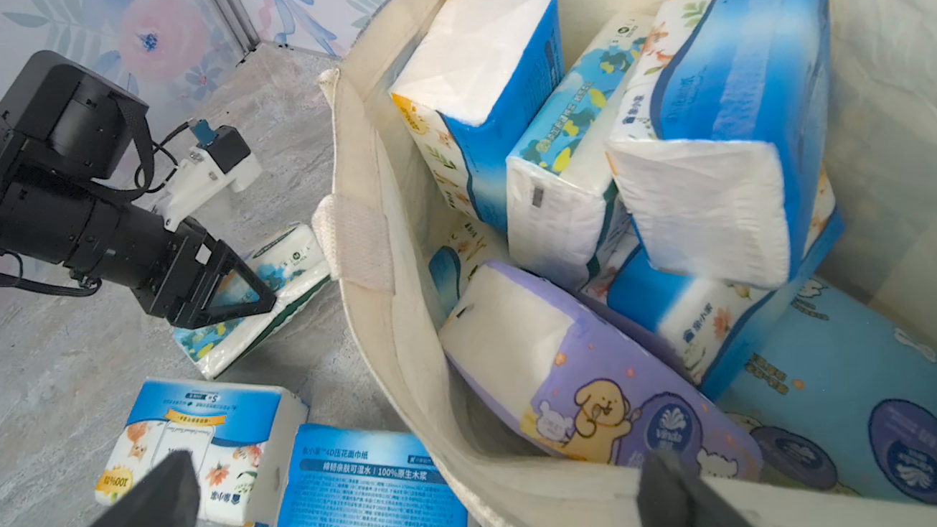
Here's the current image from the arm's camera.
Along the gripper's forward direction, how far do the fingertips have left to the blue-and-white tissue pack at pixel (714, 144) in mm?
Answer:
I'd say 116 millimetres.
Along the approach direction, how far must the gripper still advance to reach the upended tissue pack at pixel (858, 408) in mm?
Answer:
About 124 millimetres, forward only.
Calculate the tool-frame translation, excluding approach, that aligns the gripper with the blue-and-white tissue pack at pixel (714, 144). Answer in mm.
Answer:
Go 110 millimetres right and 23 millimetres up.
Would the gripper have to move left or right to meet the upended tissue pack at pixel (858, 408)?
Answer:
I'm going with right.
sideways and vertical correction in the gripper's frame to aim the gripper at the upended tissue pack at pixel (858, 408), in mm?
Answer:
Move the gripper 229 millimetres right and 118 millimetres down.
